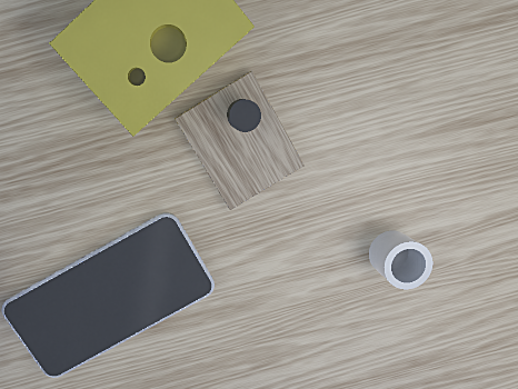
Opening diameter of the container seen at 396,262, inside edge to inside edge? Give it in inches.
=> 1.0 inches
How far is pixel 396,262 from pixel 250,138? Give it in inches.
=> 5.8 inches
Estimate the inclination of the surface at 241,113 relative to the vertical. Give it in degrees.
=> 90 degrees
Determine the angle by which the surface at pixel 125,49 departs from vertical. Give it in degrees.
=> 90 degrees
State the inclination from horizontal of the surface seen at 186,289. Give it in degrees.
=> 0 degrees
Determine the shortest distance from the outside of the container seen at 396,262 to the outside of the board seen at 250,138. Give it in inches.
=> 3.2 inches
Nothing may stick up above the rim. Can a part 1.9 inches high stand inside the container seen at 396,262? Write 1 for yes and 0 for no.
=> 0
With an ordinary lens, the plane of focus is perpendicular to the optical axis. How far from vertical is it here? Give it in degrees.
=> 77 degrees
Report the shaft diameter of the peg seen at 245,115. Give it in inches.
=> 0.8 inches
